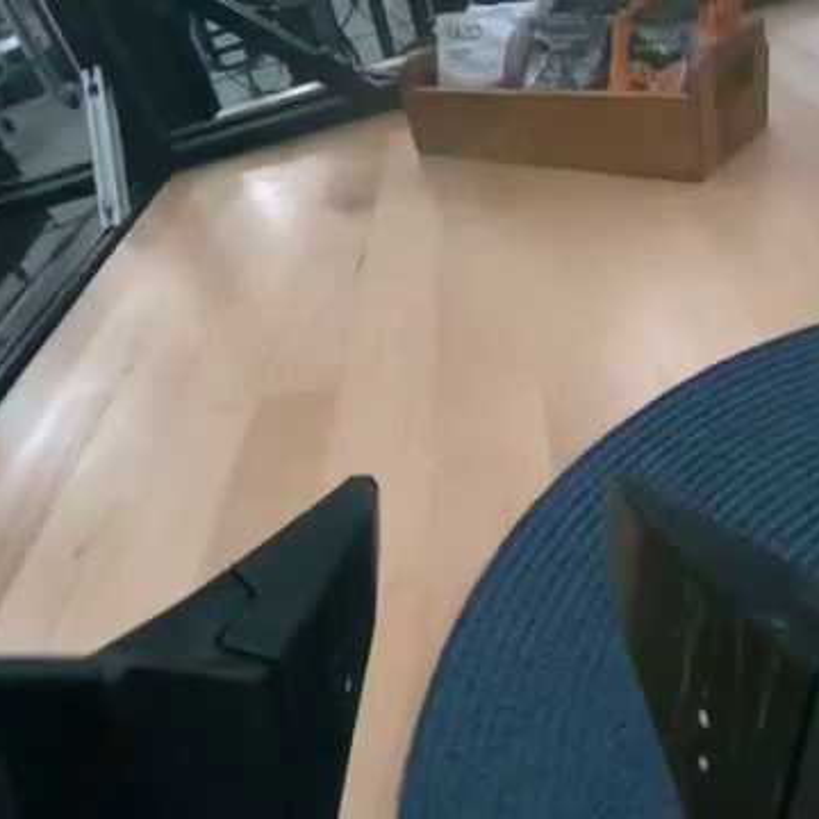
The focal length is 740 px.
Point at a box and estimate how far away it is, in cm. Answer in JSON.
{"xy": [644, 135], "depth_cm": 42.0}
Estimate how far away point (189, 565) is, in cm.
29.2
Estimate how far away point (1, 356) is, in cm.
49.7
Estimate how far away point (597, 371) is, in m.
0.314
